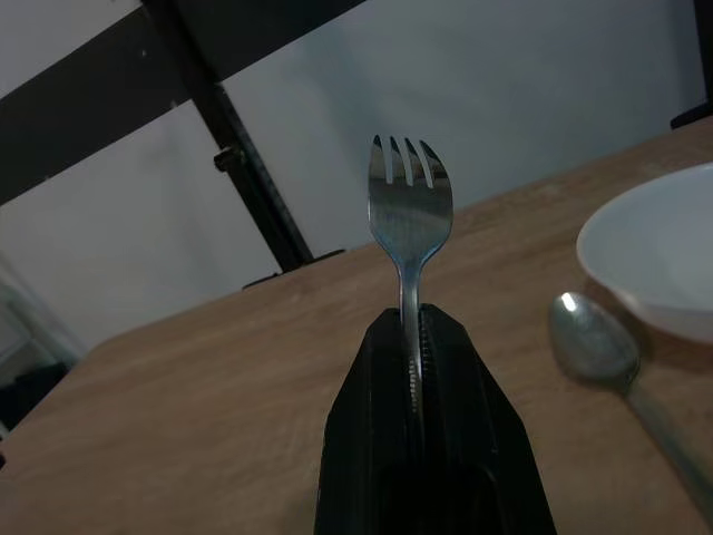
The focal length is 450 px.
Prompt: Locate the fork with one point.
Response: (409,213)

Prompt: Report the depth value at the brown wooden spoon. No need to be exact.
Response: I can't find the brown wooden spoon in this picture.

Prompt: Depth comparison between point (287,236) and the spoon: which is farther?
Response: Point (287,236)

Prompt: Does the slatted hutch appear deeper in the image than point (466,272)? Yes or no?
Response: There isn't a slatted hutch in this view.

